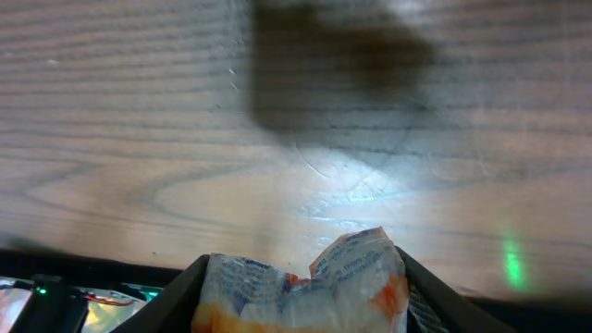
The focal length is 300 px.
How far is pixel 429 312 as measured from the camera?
6.5 centimetres

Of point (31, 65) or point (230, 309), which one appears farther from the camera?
point (31, 65)

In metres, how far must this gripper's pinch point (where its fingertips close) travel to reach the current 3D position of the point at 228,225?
0.101

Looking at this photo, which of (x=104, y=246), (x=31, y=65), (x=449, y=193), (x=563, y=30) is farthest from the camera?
(x=104, y=246)

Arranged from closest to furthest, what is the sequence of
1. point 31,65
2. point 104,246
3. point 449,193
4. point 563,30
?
point 563,30, point 31,65, point 449,193, point 104,246

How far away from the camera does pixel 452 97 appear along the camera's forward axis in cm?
8.1

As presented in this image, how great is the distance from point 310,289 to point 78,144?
123mm

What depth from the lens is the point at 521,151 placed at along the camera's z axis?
0.093 m

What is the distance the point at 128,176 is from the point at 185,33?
102 mm

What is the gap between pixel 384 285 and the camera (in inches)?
2.76

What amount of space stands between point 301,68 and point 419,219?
98 millimetres

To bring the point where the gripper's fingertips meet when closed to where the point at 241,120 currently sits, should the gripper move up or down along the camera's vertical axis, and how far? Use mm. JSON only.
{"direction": "up", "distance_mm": 50}

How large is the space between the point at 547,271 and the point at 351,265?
0.535 feet

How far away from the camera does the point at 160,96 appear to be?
99mm

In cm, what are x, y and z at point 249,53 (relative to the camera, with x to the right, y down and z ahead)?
(-1.2, -3.0, 8.0)

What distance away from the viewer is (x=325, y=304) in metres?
0.070

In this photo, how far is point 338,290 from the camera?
0.235 feet

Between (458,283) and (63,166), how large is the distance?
259mm

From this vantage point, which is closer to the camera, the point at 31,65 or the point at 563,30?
the point at 563,30

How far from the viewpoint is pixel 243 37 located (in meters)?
0.076

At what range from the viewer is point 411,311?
0.243 ft

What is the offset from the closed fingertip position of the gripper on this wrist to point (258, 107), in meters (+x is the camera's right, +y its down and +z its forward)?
(-0.011, -0.053, 0.001)

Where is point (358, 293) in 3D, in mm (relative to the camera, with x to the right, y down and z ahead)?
(15, 30, 70)

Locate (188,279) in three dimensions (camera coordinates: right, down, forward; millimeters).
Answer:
(-27, 29, 76)

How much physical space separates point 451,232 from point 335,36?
0.121m

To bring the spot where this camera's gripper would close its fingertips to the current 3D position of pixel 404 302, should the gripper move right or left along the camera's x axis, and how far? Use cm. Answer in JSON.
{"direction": "right", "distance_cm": 2.8}
